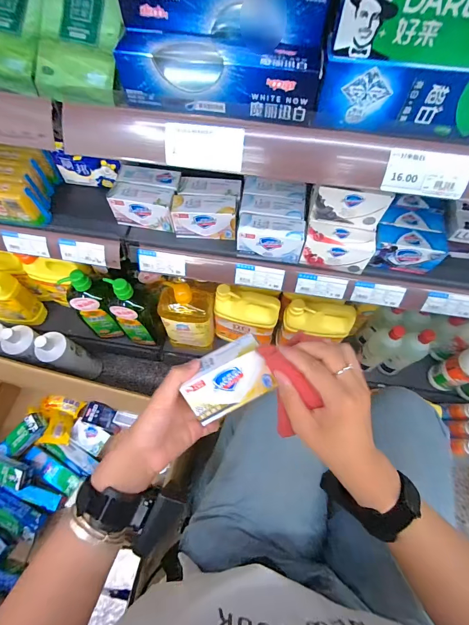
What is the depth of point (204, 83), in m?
0.276
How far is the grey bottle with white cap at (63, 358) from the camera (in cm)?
84.4
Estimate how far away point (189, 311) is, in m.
0.720
